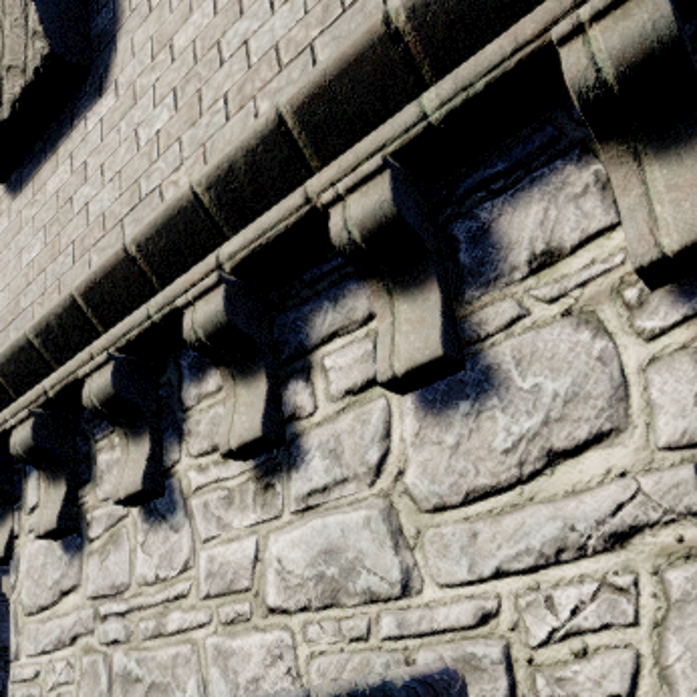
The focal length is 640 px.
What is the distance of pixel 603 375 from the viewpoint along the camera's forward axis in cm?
222

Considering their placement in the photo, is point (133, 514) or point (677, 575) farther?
point (133, 514)

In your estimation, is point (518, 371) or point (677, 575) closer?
point (677, 575)

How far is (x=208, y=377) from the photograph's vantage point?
143 inches

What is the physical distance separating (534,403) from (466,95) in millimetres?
1142

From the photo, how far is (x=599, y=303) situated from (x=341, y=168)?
1199 mm

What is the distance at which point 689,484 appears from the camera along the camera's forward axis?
1.95 m

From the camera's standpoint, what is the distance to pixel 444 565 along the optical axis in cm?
238

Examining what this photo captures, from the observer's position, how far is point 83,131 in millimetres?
4480

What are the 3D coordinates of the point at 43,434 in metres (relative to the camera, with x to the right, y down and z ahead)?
(-2.07, 0.60, 4.26)

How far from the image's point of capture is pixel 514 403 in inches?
94.3

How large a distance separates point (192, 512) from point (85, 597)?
1206 millimetres

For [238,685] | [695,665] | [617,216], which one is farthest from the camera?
[238,685]

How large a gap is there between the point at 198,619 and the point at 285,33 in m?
2.87

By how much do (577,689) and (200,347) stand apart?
2273mm

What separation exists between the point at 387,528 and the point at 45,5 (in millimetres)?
4040

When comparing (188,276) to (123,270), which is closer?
(188,276)

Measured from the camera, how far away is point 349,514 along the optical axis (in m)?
2.74

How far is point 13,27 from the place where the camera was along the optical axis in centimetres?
457

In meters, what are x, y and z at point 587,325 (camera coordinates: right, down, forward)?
(0.82, -0.06, 2.31)

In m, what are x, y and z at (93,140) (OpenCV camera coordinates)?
(-1.63, -1.27, 4.35)

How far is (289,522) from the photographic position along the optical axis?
9.68 feet

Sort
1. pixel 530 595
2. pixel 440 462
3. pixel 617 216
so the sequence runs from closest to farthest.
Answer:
pixel 530 595, pixel 617 216, pixel 440 462
